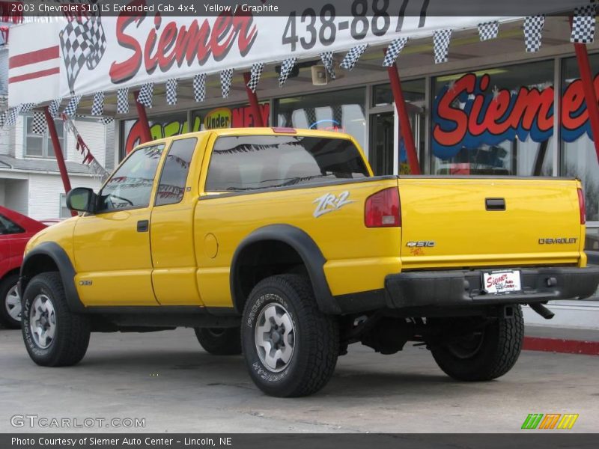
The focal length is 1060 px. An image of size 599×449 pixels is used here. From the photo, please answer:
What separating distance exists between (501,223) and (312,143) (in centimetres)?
232

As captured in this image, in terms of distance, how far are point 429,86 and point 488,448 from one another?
1025 cm

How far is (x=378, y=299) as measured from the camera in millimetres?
6699

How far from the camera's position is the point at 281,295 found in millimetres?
7254

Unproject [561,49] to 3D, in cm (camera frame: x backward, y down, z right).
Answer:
(-1342, -222, 333)

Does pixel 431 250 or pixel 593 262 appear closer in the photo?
pixel 431 250

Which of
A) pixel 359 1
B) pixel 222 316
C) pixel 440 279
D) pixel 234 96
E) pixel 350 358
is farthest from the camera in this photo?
pixel 234 96

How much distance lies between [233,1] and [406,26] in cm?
392

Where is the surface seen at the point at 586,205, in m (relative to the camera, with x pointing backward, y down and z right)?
(-13.22, -0.24, 3.59)

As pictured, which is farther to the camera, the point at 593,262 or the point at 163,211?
the point at 593,262

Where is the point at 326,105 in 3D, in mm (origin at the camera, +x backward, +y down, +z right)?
(-17109, -1932, 430)

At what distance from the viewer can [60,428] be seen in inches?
247

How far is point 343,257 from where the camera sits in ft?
22.6

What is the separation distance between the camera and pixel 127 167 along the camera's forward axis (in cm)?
928

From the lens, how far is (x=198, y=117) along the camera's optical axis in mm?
19781

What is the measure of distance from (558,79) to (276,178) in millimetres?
6285

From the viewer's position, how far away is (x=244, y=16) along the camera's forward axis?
47.6ft

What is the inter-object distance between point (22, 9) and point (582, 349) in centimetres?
1926

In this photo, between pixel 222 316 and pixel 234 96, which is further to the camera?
pixel 234 96

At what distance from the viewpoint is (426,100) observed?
15305 millimetres

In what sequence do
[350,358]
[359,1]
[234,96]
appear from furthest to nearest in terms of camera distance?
1. [234,96]
2. [359,1]
3. [350,358]

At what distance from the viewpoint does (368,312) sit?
723 centimetres

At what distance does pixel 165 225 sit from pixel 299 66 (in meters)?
7.28
